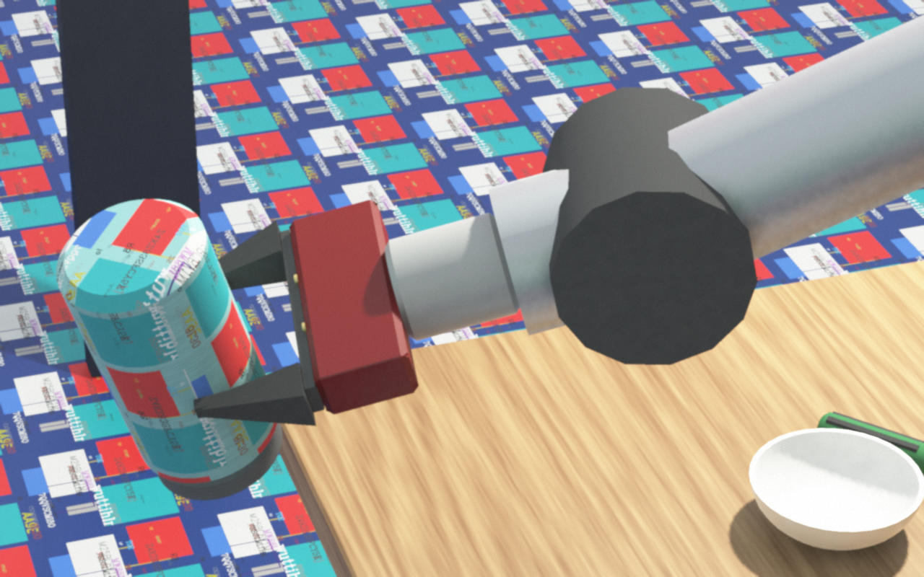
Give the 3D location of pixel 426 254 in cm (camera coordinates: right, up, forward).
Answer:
(-1.7, 1.6, 118.7)

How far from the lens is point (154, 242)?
1157mm

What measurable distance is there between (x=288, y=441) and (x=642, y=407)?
22.6 centimetres

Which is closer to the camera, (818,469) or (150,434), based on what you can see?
(150,434)

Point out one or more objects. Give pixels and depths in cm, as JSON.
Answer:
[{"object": "bowl", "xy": [836, 487], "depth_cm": 148.5}]

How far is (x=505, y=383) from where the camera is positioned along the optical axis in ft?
5.21

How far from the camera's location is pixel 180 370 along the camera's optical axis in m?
1.17

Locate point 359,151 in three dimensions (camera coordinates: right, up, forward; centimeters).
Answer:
(-13.9, 18.7, 334.2)

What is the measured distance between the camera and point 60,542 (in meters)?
2.60

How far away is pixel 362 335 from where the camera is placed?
1.18 m

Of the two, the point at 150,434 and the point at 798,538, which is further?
the point at 798,538

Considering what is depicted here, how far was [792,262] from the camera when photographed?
10.176 ft

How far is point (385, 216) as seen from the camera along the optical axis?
3191mm

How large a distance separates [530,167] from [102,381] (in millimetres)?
731

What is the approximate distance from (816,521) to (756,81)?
6.995 feet

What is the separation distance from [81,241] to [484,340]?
504 mm

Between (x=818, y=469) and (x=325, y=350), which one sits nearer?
(x=325, y=350)

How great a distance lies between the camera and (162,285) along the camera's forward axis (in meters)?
1.14
